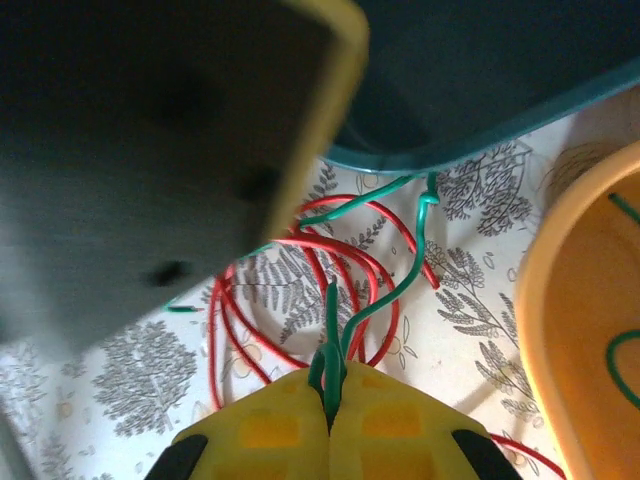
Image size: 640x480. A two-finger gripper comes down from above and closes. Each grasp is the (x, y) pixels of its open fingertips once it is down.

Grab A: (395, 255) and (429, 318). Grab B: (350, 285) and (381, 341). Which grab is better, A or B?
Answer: B

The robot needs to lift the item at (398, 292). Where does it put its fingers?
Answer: [[371, 277], [375, 343]]

